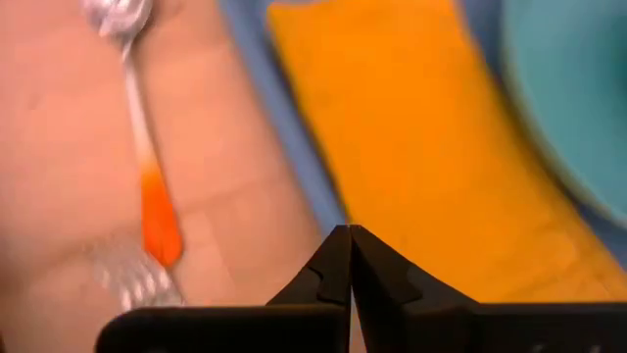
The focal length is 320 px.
Query: Range to the orange handle seen at [157, 211]?
A) 0.045 meters B) 0.181 meters C) 0.023 meters D) 0.091 meters
Result: B
Query: Distance, the napkin seen at [421, 157] to the spot at pixel [552, 35]?
A) 0.432 meters B) 0.123 meters C) 0.231 meters D) 0.066 meters
Result: B
Query: depth from camera for the napkin seen at [421, 157]
A) 0.383 meters B) 0.186 meters
Result: B
Query: Let me know the depth of the spot at pixel [296, 89].
A) 0.190 meters B) 0.048 meters C) 0.024 meters D) 0.096 meters
Result: A
Query: how far away is the spot at pixel [101, 303] from the camera in this shot
A) 0.079 meters B) 0.036 meters C) 0.172 meters D) 0.016 meters
Result: C
Query: What's the distance from my viewpoint to the spot at pixel [552, 35]?
A) 0.581 meters B) 0.204 meters C) 0.979 meters D) 0.344 meters
Result: B
Query: How far is the spot at pixel [213, 142] from me, looking through this camera?
A) 0.092 meters B) 0.190 meters
Result: B
